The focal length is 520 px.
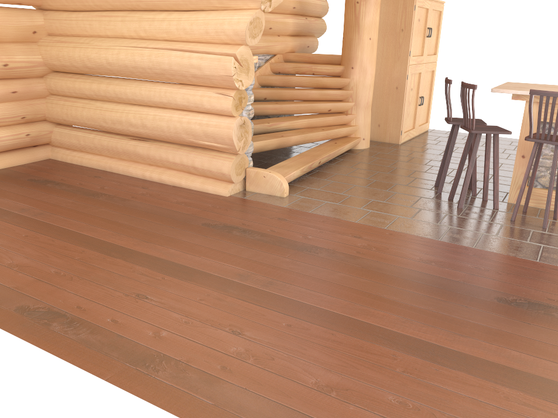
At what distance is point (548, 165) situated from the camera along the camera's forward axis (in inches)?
223

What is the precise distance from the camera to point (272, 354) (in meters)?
2.99

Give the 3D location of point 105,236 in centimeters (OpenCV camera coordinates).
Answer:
(-155, 24, 460)

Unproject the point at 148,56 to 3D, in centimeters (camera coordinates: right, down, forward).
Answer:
(-147, -172, 583)

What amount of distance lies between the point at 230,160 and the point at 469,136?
8.61 feet

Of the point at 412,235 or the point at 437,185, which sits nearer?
the point at 412,235

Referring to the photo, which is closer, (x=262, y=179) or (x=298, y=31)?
(x=262, y=179)

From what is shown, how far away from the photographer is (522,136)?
569cm

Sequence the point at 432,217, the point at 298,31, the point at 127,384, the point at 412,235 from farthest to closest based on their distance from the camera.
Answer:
the point at 298,31, the point at 432,217, the point at 412,235, the point at 127,384

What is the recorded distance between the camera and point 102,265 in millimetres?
4035

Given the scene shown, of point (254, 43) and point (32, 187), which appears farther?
point (32, 187)

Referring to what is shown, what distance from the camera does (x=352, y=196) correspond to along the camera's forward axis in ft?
19.6

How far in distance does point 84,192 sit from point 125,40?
1.89 meters

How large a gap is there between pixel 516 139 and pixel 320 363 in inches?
327

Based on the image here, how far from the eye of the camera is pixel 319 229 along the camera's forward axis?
4942 mm

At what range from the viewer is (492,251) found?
456 centimetres

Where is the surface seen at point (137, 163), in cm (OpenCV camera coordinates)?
(-179, -58, 655)

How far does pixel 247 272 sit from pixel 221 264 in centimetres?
25

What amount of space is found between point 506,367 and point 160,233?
302cm

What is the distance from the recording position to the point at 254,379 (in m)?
2.77

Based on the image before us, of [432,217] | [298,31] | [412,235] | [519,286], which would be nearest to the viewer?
[519,286]

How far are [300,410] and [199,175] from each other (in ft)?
12.9

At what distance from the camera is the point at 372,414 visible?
8.36 ft
